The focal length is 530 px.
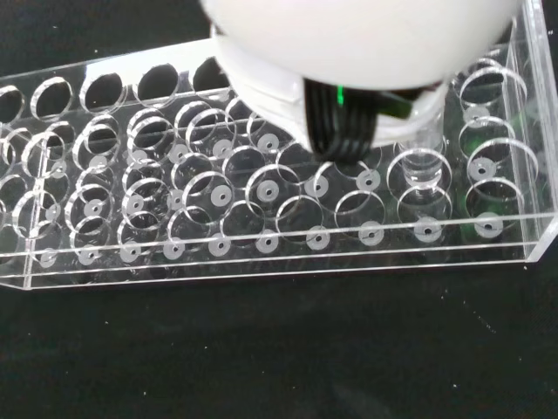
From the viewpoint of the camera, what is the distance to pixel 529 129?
0.640ft

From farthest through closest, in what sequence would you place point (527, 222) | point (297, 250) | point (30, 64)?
1. point (30, 64)
2. point (297, 250)
3. point (527, 222)

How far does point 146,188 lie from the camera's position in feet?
0.883

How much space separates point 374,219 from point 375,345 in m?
0.053

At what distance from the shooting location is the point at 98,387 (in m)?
0.247

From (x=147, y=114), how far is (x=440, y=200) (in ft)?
0.511

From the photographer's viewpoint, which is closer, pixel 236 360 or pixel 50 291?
pixel 236 360

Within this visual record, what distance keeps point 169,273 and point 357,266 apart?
8.9 centimetres

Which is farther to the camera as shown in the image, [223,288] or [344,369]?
[223,288]

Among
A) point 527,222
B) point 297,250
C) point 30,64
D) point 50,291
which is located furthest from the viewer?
point 30,64

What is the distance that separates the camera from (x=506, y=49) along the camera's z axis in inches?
8.50

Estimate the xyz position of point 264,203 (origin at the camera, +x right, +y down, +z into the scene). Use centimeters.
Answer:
(-0.8, -0.3, 24.9)

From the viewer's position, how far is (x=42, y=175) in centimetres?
28.8

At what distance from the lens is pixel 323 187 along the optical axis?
243 mm

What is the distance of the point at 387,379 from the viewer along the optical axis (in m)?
0.214

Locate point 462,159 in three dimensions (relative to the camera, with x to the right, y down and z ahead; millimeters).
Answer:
(77, -22, 228)

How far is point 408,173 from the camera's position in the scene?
23.3cm

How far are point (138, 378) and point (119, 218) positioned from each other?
78 mm

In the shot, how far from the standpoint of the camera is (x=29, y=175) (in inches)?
11.34

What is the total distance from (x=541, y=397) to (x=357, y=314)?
0.074 metres

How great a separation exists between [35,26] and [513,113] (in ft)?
0.911

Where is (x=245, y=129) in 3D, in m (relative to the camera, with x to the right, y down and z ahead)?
(-0.018, -0.040, 0.263)

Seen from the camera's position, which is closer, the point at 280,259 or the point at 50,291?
the point at 280,259
